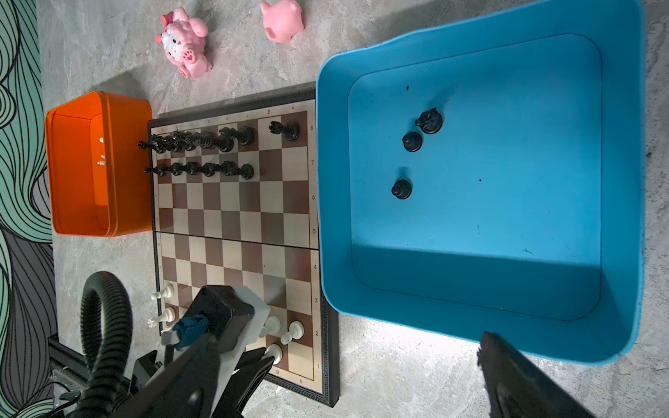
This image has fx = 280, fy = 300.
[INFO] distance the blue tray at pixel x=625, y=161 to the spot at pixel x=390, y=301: 17.0 centimeters
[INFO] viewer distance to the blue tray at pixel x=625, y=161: 13.7 centimeters
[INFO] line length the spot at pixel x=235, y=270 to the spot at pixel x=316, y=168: 18.1 centimeters
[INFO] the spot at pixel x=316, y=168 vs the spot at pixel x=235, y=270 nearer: the spot at pixel x=316, y=168
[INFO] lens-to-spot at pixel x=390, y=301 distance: 23.1 centimeters
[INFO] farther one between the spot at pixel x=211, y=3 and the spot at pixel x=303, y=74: the spot at pixel x=211, y=3
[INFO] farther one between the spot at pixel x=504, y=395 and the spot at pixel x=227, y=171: the spot at pixel x=227, y=171
